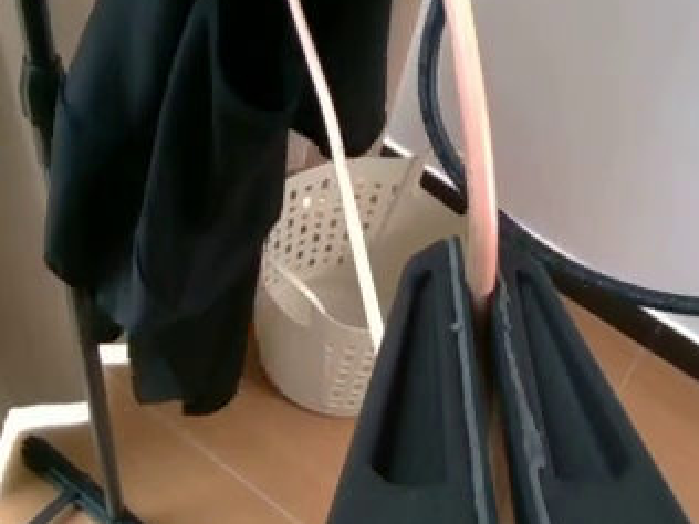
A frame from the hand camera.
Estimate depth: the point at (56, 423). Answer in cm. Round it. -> 121
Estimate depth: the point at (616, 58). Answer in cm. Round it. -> 131
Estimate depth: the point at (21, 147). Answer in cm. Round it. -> 85
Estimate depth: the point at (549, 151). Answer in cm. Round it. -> 150
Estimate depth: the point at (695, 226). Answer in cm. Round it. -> 136
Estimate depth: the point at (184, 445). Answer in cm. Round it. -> 123
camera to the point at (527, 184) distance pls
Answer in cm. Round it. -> 158
